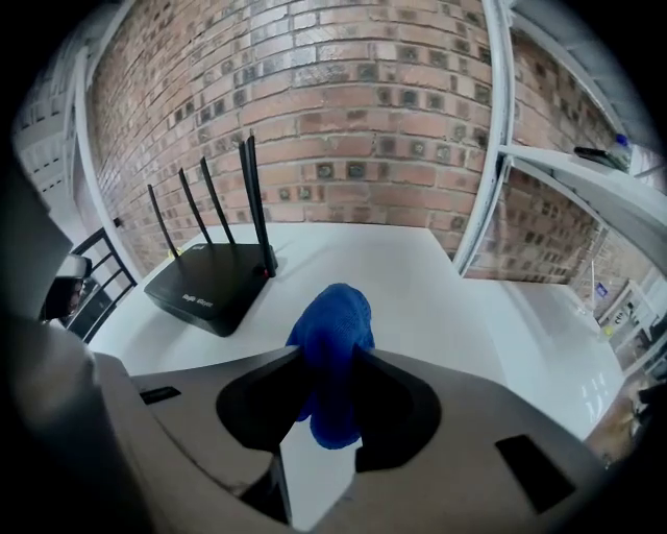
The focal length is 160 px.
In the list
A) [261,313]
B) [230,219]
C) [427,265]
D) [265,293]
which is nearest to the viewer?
[261,313]

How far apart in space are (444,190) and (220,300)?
544 millimetres

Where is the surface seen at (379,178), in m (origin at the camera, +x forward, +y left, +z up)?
(0.372, -0.123, 0.229)

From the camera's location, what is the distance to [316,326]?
94 mm

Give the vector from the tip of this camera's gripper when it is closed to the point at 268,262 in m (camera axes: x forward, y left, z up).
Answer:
(0.134, 0.095, 0.060)

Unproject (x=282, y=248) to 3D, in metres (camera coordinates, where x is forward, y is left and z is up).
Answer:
(0.367, 0.119, 0.043)

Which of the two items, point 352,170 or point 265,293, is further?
point 352,170

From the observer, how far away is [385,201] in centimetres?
40.6

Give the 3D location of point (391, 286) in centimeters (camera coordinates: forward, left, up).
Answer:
(25.4, -9.8, -3.3)

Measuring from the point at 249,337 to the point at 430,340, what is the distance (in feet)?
0.789

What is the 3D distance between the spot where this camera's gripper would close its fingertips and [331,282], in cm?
16.5

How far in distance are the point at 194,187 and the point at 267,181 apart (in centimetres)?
35.0

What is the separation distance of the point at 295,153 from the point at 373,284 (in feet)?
1.270

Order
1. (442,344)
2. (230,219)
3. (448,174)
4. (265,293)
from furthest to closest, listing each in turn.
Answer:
(230,219), (448,174), (265,293), (442,344)

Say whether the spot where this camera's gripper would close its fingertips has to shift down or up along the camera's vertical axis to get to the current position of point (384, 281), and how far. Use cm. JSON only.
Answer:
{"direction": "up", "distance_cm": 2.8}

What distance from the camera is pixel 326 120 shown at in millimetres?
303

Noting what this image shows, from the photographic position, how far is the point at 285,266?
31.2 centimetres

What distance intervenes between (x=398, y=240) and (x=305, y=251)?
22.8 centimetres

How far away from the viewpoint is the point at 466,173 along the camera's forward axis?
0.306m

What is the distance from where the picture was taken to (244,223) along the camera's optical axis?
52.9 centimetres

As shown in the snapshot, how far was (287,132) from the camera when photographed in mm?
332

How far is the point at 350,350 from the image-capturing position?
9.1cm

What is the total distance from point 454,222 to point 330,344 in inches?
20.02

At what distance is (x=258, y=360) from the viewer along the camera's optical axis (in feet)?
0.245

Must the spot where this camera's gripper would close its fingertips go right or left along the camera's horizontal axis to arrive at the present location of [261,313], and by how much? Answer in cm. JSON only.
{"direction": "left", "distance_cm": 10.1}

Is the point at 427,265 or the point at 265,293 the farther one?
the point at 427,265

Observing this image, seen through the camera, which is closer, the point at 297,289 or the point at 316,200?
the point at 297,289
